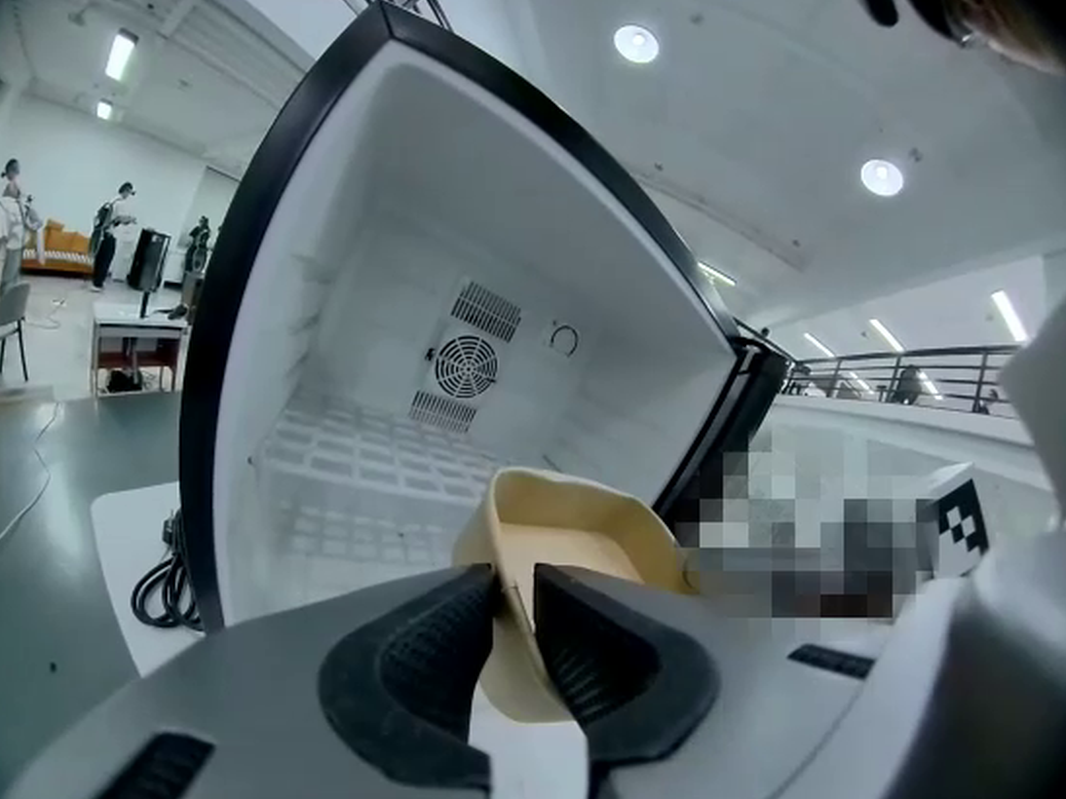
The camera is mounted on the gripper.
For the round fan vent, is its width over 20 cm? no
Compute the depth of the round fan vent in camera coordinates. 35.2 cm, roughly.
